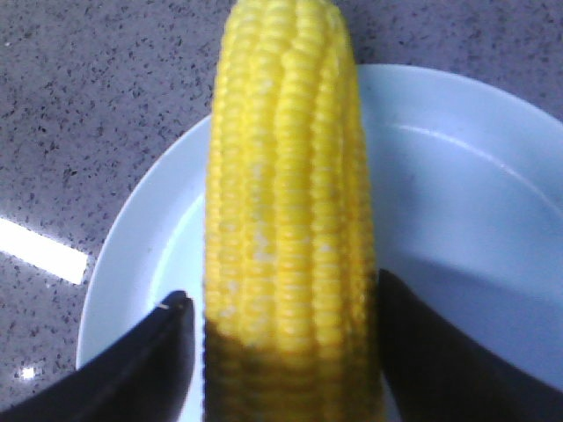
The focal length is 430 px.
Point <479, 295> is at a depth of 14cm.
The distance between the lens and point <58, 257> is 20cm.
In camera coordinates, point <434, 319> has a depth of 9cm.
From the camera's viewpoint, the farther of point <304, 301> and point <504, 195> is point <504, 195>.
Between point <543, 192> and point <212, 362>, the lens is nearest to point <212, 362>.
